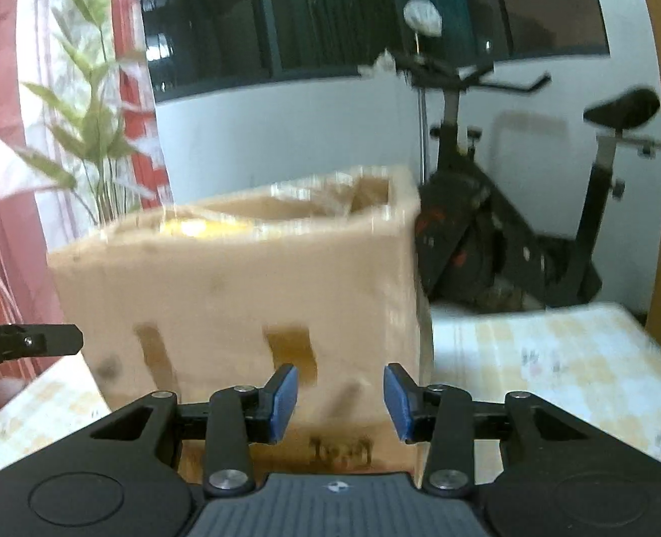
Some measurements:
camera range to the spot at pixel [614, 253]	102 cm
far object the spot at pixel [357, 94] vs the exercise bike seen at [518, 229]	the spot at pixel [357, 94]
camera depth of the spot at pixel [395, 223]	18 cm
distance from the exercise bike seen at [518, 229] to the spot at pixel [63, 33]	129 cm
